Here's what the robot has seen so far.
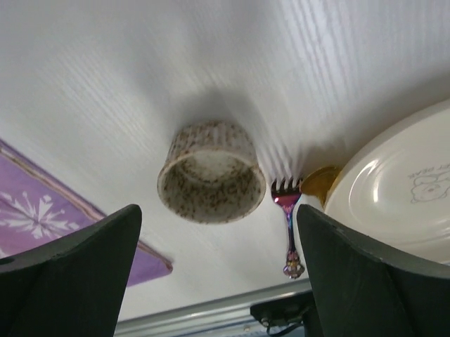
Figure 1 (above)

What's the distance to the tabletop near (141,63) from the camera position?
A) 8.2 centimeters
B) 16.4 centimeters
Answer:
B
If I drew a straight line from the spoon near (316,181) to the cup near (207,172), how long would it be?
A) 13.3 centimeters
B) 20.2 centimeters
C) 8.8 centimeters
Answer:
C
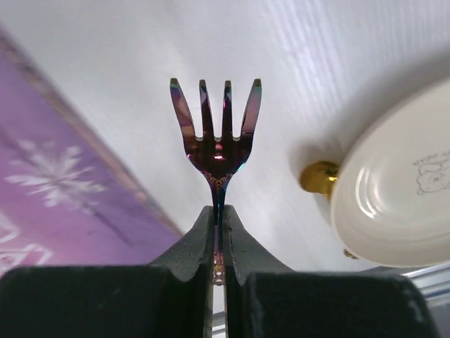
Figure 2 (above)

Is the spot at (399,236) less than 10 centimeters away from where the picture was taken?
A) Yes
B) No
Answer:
B
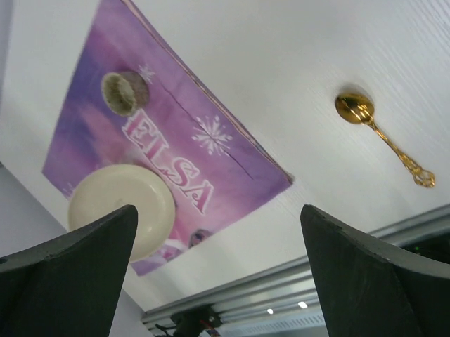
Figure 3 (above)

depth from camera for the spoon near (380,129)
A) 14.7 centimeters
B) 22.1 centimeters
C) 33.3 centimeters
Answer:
C
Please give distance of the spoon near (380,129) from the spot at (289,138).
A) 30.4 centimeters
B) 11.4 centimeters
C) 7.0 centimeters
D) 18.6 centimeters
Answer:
B
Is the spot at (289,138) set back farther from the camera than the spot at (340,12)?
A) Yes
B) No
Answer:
A
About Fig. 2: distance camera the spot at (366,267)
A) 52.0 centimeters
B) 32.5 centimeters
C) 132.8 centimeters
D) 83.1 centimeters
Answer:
B
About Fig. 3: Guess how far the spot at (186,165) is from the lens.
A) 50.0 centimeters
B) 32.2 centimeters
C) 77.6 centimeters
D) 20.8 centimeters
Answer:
A
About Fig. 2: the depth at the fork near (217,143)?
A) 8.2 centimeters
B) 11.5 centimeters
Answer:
B
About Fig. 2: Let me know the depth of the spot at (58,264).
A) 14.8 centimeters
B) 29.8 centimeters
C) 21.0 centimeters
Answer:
B
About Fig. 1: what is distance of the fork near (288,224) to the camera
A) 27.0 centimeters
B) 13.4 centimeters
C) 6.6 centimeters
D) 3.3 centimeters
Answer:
A
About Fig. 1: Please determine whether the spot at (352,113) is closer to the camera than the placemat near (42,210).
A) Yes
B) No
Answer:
A
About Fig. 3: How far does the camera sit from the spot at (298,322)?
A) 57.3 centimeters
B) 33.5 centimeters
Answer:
A
